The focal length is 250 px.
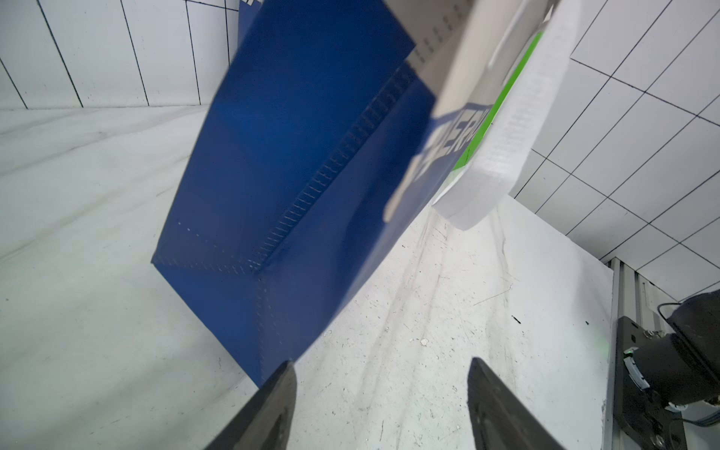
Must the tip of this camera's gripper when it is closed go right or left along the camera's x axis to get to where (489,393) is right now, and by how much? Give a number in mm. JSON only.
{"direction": "right", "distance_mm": 34}

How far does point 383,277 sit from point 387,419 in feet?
0.442

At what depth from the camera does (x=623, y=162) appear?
484 millimetres

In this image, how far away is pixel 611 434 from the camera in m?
0.266

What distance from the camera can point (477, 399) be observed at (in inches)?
3.27

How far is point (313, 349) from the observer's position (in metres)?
0.227

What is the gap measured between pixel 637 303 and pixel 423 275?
422 mm

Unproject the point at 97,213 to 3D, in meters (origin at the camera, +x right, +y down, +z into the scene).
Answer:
(-0.269, -0.011, 0.246)

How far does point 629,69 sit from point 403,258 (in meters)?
0.515

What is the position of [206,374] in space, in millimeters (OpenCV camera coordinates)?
(-127, 106, 191)

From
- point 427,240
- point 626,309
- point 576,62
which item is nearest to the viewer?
point 427,240

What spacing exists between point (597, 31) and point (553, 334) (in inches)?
19.92

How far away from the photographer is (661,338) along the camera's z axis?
31.5 cm

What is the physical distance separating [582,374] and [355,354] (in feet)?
0.928

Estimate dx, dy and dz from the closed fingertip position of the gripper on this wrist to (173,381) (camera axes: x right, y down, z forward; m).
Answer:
(-0.145, 0.055, 0.087)

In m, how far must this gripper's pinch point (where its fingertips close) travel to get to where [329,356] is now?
0.151

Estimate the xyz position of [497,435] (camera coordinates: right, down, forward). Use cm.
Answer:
(3.5, 5.5, 7.1)

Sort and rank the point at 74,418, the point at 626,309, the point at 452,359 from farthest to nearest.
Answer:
the point at 626,309 > the point at 452,359 > the point at 74,418

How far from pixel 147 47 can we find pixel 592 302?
2.584 feet

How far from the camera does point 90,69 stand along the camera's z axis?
35.6cm

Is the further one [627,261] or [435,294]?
[627,261]

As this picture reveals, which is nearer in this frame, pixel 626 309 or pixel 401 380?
pixel 401 380

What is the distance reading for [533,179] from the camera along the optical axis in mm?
598

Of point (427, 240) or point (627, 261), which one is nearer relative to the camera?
point (427, 240)

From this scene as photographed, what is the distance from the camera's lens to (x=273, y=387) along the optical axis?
77 millimetres

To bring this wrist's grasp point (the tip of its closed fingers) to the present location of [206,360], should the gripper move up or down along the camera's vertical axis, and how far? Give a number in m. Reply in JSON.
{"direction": "down", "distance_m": 0.048}

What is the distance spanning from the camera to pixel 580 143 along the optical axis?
51.9 centimetres
